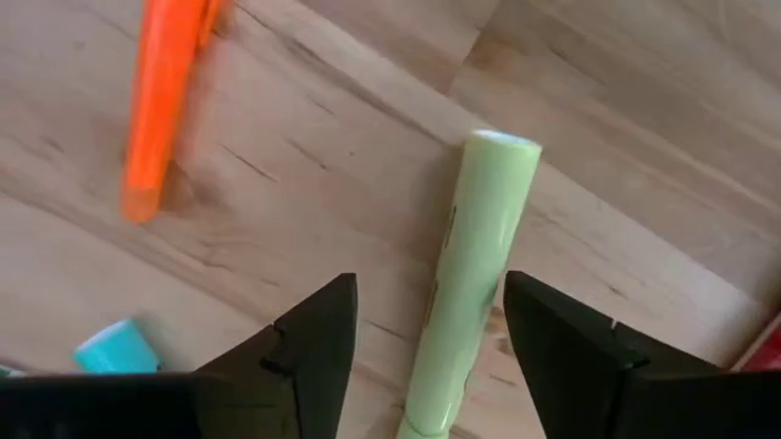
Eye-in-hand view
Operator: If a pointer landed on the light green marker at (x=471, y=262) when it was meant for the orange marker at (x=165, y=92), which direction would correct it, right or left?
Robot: Left.
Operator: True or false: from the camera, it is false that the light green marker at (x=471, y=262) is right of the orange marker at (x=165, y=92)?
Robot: False.
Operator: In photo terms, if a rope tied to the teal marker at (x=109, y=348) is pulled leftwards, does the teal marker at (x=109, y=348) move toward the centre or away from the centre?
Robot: Away from the centre.
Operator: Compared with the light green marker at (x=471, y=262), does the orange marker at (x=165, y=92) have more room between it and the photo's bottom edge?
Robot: Yes.
